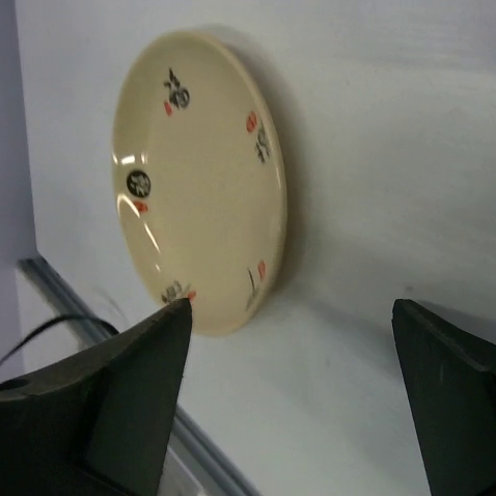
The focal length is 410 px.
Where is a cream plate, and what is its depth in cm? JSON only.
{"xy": [198, 174], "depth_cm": 21.5}
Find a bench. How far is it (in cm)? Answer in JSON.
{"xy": [458, 154], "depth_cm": 12.7}
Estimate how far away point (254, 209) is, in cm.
18.8
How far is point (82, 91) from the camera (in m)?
0.304
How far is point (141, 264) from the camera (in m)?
0.256
